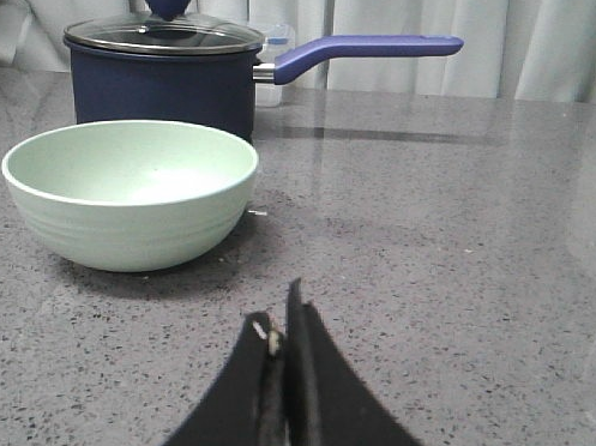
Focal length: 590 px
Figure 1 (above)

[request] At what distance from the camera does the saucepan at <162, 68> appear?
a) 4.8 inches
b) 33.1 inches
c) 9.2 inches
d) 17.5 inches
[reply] d) 17.5 inches
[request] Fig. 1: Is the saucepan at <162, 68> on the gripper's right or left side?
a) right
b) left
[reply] b) left
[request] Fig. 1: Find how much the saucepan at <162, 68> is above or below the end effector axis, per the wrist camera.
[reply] Up by 0.1 inches
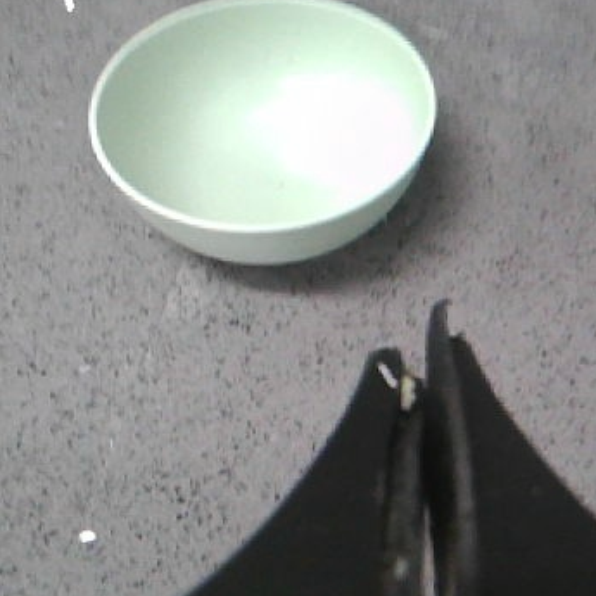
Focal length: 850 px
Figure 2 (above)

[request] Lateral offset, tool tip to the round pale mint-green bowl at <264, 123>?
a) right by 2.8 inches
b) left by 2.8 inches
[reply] b) left by 2.8 inches
